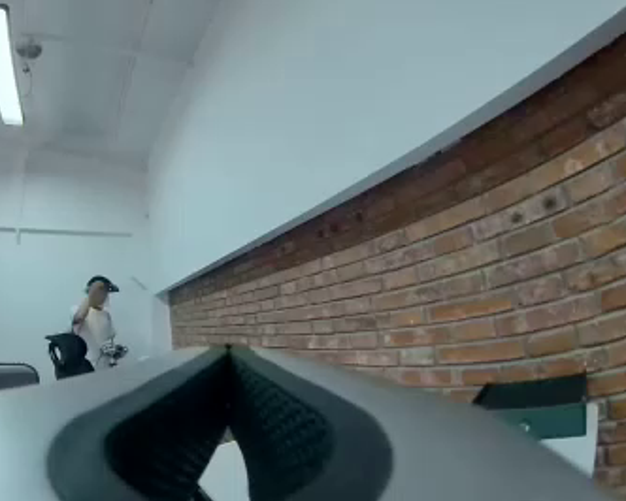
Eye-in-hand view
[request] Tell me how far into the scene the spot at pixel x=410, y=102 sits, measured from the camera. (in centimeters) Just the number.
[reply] 69.2
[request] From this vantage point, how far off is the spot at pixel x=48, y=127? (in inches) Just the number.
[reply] 79.8
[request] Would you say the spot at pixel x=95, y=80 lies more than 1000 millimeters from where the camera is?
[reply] yes
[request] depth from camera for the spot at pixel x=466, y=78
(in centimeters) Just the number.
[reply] 58.2
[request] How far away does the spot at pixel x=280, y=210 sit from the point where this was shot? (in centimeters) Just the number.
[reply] 111.8
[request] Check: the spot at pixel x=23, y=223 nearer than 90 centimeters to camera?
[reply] no
